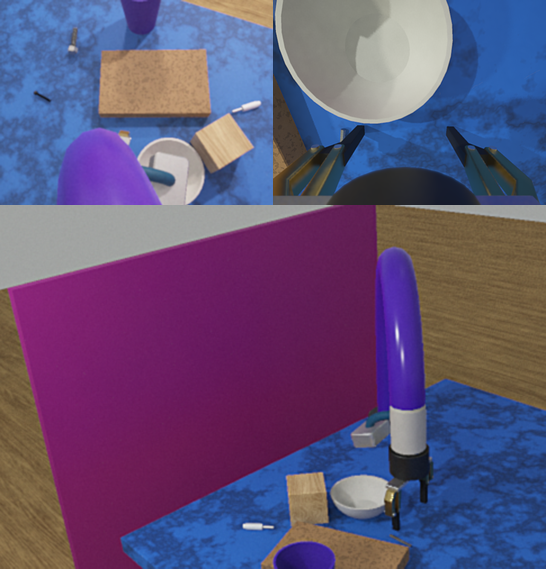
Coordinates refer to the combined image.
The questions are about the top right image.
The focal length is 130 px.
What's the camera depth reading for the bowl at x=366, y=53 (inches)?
Looks like 4.3 inches.

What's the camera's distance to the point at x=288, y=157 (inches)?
Depth: 4.6 inches.

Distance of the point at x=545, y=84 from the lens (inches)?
Its depth is about 4.9 inches.

